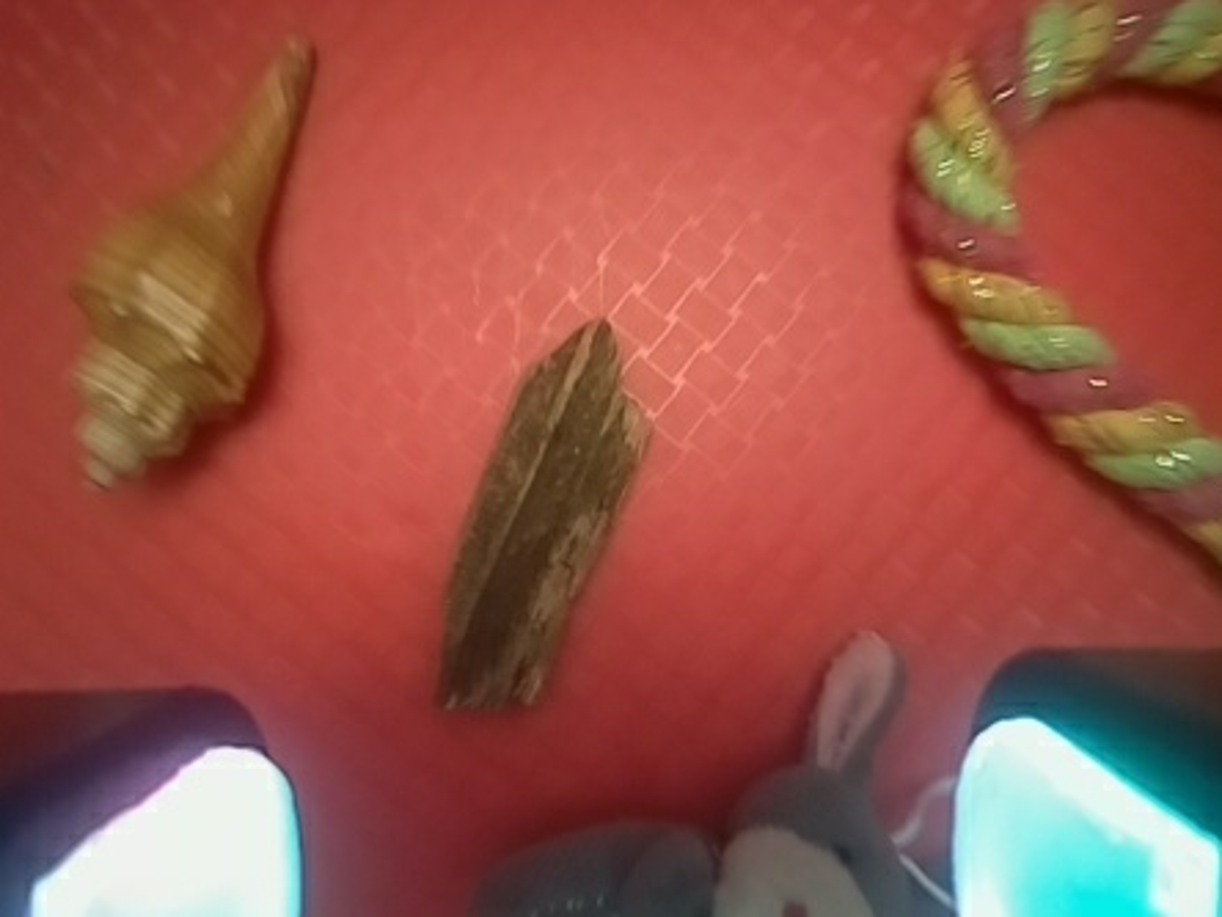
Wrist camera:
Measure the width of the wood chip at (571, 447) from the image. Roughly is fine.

My estimate is 2 cm.

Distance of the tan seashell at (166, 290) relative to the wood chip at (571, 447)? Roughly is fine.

Roughly 7 cm.

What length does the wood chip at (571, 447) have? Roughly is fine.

I'd say 7 cm.

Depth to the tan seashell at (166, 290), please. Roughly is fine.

Estimated at 14 cm.

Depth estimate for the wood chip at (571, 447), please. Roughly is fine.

That's 15 cm.

